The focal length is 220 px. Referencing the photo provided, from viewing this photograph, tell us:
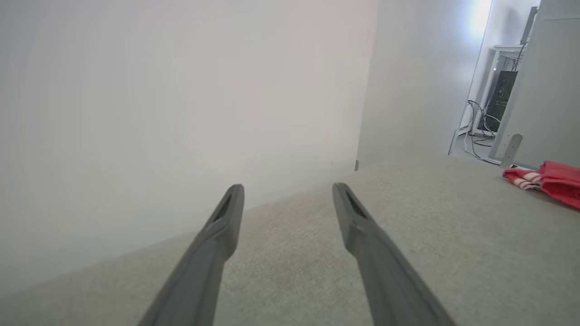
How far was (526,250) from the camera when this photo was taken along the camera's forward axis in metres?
0.20

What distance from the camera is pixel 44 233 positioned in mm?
277

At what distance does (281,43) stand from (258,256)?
353mm

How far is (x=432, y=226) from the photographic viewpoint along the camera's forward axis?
23.1 cm

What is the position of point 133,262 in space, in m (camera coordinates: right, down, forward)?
(-0.148, 0.104, 0.208)

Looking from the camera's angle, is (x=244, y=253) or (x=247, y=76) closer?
(x=244, y=253)

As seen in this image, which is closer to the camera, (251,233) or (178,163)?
(251,233)

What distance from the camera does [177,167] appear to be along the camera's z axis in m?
0.36

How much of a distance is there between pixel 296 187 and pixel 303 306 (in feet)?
1.23

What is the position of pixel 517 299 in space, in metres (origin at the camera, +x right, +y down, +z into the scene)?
(0.167, 0.107, 0.150)

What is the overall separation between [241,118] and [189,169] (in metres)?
0.12

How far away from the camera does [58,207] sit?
0.28 metres

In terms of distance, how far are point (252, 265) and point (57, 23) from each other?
1.059 feet

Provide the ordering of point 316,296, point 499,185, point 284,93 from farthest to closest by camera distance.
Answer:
point 284,93
point 499,185
point 316,296

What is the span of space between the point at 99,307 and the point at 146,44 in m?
0.29

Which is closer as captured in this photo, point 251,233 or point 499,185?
point 251,233

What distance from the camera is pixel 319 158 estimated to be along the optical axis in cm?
55.3

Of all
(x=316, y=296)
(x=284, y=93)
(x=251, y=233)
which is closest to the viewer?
(x=316, y=296)

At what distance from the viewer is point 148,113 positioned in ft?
1.03

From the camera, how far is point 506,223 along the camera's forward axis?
0.23 meters

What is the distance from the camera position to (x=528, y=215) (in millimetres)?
244

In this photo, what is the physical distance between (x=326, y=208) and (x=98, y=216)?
322 mm

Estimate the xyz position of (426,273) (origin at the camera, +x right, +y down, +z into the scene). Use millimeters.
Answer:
(111, 97, 176)
